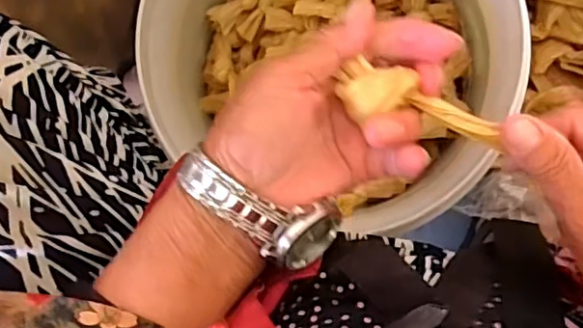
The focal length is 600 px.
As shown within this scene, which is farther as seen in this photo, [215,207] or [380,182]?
[380,182]

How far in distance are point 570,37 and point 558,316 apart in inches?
13.17

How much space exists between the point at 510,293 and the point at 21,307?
0.226 metres

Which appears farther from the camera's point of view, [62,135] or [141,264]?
[62,135]

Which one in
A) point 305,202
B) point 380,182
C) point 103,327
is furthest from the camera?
point 380,182

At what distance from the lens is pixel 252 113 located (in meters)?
0.259

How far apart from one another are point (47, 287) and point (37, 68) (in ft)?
0.372

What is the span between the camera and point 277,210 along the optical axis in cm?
26.5

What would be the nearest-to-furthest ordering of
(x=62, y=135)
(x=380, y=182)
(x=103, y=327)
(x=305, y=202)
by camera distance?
(x=103, y=327) < (x=305, y=202) < (x=62, y=135) < (x=380, y=182)

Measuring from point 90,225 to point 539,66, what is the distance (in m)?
0.438

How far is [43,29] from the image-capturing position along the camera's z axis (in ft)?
1.538

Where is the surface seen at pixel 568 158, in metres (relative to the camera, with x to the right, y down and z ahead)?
(0.122, -0.002, 0.265)

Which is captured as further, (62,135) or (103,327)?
(62,135)

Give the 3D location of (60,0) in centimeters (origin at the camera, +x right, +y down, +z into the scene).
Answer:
(-19.2, -13.6, 49.6)

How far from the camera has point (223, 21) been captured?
520mm

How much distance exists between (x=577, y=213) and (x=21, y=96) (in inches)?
10.40

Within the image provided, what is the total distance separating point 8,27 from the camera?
1.040ft

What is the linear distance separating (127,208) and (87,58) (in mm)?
284

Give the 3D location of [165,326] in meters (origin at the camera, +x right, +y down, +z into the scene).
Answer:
(-0.054, 0.070, 0.256)

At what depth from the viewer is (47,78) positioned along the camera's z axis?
12.54 inches

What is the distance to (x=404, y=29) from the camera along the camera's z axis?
27.5cm

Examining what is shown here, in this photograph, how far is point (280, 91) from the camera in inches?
10.15

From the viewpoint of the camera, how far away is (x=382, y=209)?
18.99 inches
